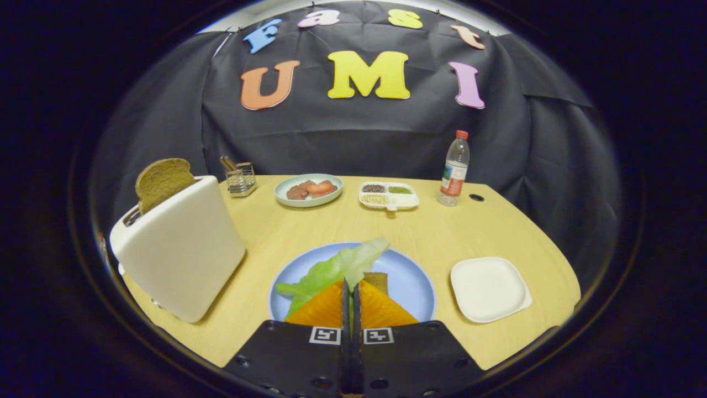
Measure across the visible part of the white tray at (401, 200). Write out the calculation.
Real size ≈ 17.3 cm
Edges: (358, 194), (418, 198)
Size in the image = √((418 − 358)² + (198 − 194)²) = 60 px
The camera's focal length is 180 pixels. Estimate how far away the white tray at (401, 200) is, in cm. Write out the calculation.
Distance = focal length × real size / size in the image = 180 × 17.3 / 60 = 51.9 cm
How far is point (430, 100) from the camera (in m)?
0.631
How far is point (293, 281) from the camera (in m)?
0.216
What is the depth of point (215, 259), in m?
0.179
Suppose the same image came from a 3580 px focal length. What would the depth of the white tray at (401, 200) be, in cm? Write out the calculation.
Distance = focal length × real size / size in the image = 3580 × 17.3 / 60 = 1032.2 cm
